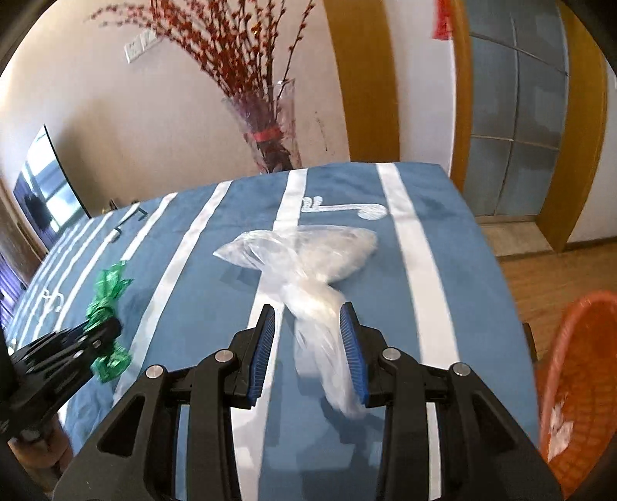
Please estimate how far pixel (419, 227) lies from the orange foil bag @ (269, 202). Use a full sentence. No orange foil bag in view, so I can't say.
Distance of pixel (393, 92) from the lens? Use a full sentence. Relative to the camera, pixel (393, 92) sits at a depth of 53.4 centimeters.
